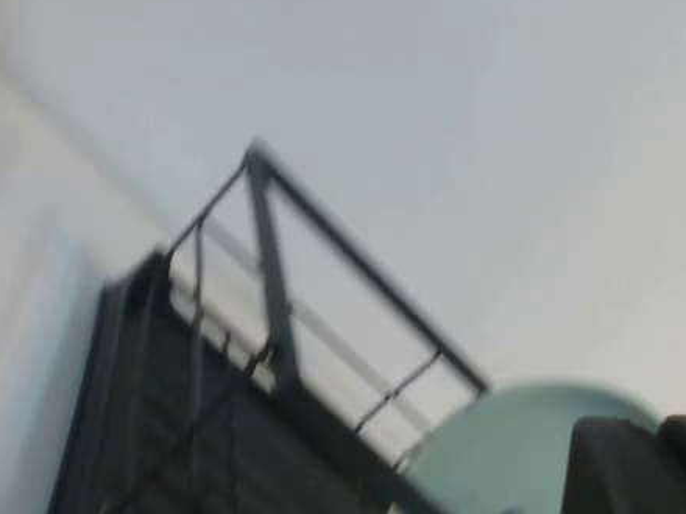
the spot at pixel (605,33) distance from lens	709 mm.
spatial distance the spot at pixel (605,33) to the spot at pixel (459,41)	104 mm.
the spot at pixel (28,7)–the spot at pixel (462,16) distance	319 mm.
depth reading for the spot at pixel (28,7)	699 mm.
camera depth of the spot at pixel (50,21)	703 mm.
